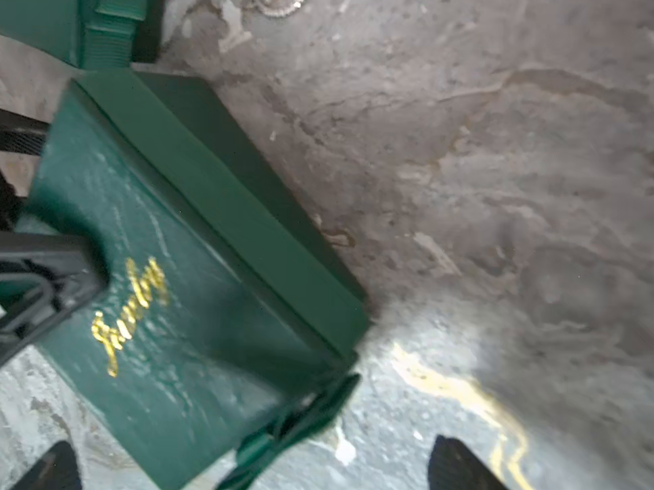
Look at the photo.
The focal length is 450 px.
Is a rightward sweep from the image centre the one that risks meeting the marble? Return JSON.
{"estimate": "yes"}
Sweeping right in the camera image, does the gripper travel away from or toward the marble? Return JSON.
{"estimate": "toward"}
Which side of the larger green Jewelry box located at x=207, y=356 do I nudge, right or left, so it ends up closer to the middle of the image? Return JSON.
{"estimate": "left"}
